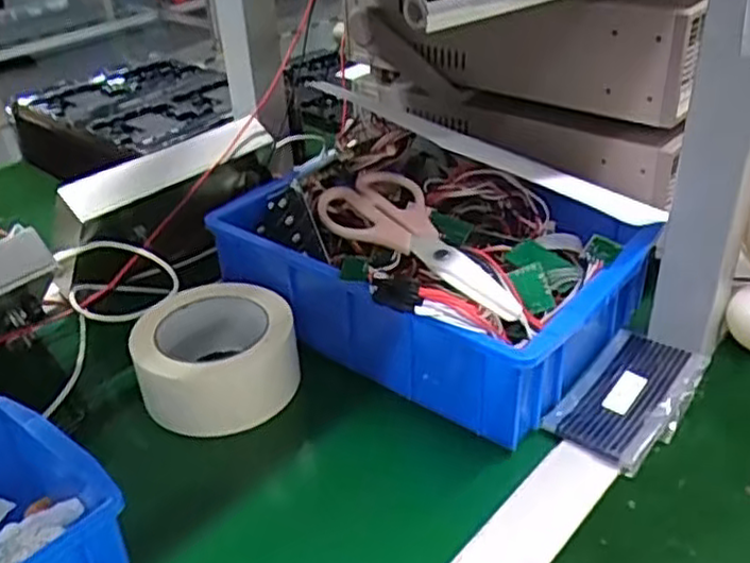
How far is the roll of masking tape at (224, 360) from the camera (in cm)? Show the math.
Edges: (130, 360), (299, 360)
Actual span: about 12.1 cm
Span in the image = 299 - 130 = 169 px
Focal length: about 750 px
Distance = focal length * actual span / span in the image = 750 * 12.1 / 169 = 53.7 cm
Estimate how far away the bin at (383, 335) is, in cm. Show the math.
Edges: (205, 216), (608, 341)
Actual span: about 31.5 cm
Span in the image = sqrt((608 - 205)^2 + (341 - 216)^2) = 422 px
Distance = focal length * actual span / span in the image = 750 * 31.5 / 422 = 56.0 cm
